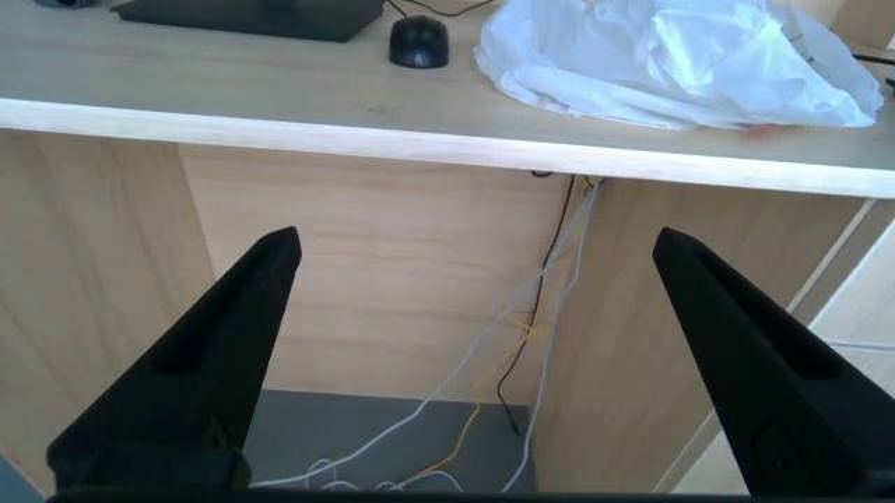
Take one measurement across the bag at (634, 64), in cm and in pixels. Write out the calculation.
Actual span ≈ 27.7 cm
Edge pixels: (477, 64), (860, 64)
Span in the image = 860 - 477 = 383 px
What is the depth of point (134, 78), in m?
0.31
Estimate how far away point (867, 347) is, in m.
0.38
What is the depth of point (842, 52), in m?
0.33
